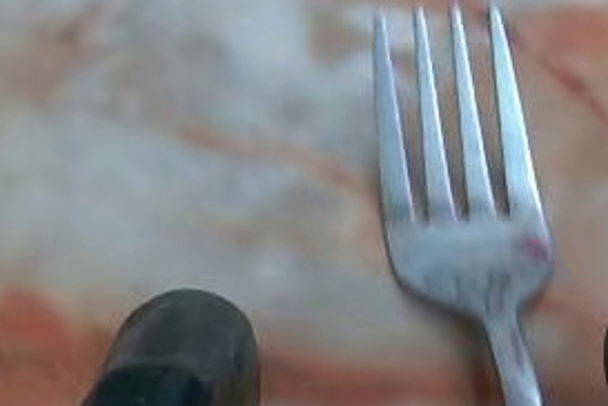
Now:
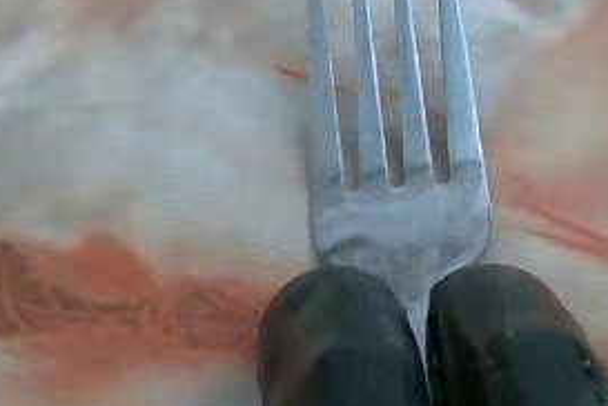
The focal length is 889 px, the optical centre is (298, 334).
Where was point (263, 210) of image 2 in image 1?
[166, 263]
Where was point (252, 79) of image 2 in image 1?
[157, 144]
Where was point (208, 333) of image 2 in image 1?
hidden
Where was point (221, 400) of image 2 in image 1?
out of view
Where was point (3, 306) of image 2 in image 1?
out of view
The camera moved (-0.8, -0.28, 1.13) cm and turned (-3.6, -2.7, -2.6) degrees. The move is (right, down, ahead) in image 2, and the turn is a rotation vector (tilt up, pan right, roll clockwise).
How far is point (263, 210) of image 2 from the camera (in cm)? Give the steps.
In image 1: (166, 263)
Lens distortion: small
Without the rotation = (166, 263) rotated by (3.6, 2.7, 2.6) degrees = (212, 202)
Shift in x = 212 − 263 = -51 px
Pixels from centre = 212 − 298 = -86 px
Depth = (focal length × move right − pixels from centre × move ahead) ÷ shift = (889 × (-0.8) − (-86) × 1.13) ÷ (-51) = (-711.2 − (-97.18)) ÷ (-51) = -614.02 ÷ (-51) = 12.0 cm
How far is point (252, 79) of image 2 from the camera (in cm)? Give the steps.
In image 1: (157, 144)
Lens distortion: small
Without the rotation = (157, 144) rotated by (3.6, 2.7, 2.6) degrees = (208, 81)
Shift in x = 208 − 252 = -44 px
Pixels from centre = 208 − 298 = -90 px
Depth = (focal length × move right − pixels from centre × move ahead) ÷ shift = (889 × (-0.8) − (-90) × 1.13) ÷ (-44) = (-711.2 − (-101.7)) ÷ (-44) = -609.5 ÷ (-44) = 13.9 cm
